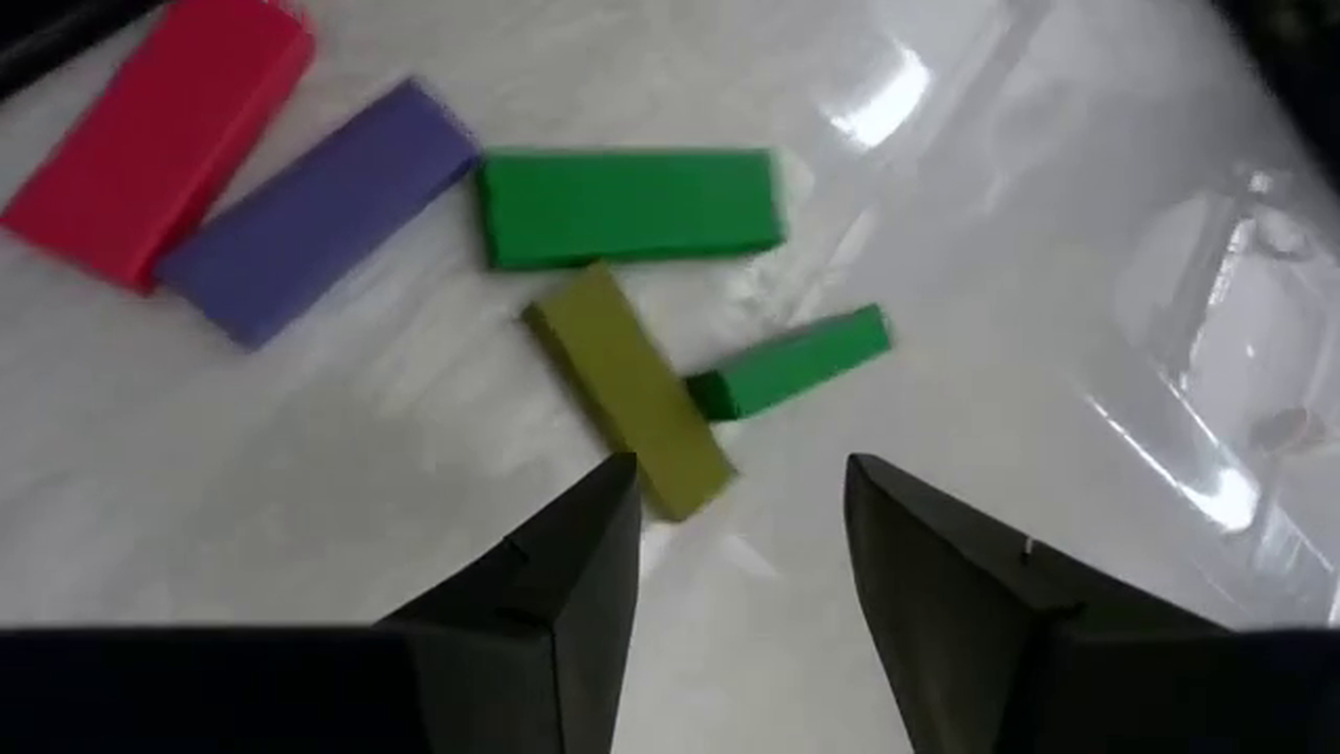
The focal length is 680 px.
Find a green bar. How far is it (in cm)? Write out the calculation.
Location: (643, 206)
Edges: (632, 151), (632, 260)
Size in the image = 260 - 151 = 109 px
Real size ≈ 3.1 cm
Distance from the camera = focal length · real size / size in the image = 680 · 3.1 / 109 = 19.3 cm
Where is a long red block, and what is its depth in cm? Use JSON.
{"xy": [128, 185], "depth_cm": 13.9}
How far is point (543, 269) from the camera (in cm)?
18.7
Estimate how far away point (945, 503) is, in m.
0.085
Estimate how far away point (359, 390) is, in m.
0.168
